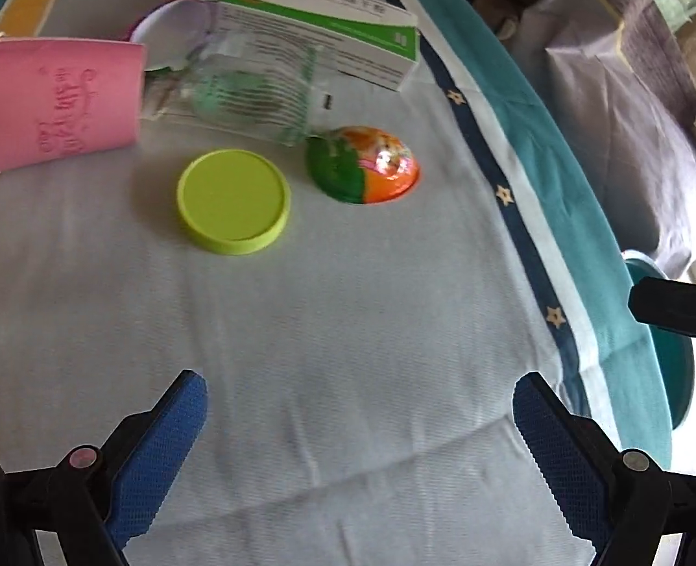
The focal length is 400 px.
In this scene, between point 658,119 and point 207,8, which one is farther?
point 658,119

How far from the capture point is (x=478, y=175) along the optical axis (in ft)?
0.834

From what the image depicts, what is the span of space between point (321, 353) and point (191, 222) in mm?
83

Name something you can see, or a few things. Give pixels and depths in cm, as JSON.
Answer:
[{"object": "tablecloth", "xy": [303, 367], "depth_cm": 17.2}]

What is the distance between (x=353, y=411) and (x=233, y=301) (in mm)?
72

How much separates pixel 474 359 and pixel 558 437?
0.124 m

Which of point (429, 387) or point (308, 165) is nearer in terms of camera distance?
point (429, 387)

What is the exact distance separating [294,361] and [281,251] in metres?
0.053

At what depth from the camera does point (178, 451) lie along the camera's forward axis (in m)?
0.090

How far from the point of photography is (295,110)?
19.3 cm

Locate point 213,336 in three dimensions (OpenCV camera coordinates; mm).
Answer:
(-58, 23, 163)

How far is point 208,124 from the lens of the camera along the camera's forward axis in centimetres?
19.9

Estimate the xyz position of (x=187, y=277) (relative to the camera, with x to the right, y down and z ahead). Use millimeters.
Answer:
(-72, -2, 168)

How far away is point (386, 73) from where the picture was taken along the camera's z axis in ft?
0.804

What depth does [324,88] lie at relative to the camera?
0.238m

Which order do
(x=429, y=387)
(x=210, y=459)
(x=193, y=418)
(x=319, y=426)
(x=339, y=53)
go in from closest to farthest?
(x=193, y=418), (x=210, y=459), (x=319, y=426), (x=429, y=387), (x=339, y=53)

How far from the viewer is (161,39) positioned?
18.8cm

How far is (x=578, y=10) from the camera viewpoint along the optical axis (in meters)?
0.381
